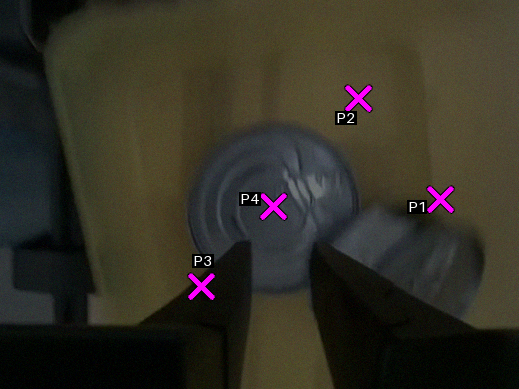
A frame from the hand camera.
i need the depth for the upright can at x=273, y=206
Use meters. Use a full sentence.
In camera coordinates, the upright can at x=273, y=206 has a depth of 0.168 m.
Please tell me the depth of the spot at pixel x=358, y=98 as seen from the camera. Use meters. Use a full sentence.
The estimated depth of the spot at pixel x=358, y=98 from the camera is 0.199 m.
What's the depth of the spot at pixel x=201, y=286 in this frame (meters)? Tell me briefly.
The depth of the spot at pixel x=201, y=286 is 0.073 m.
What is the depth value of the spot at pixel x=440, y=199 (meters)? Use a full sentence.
The photo places the spot at pixel x=440, y=199 at a depth of 0.210 m.
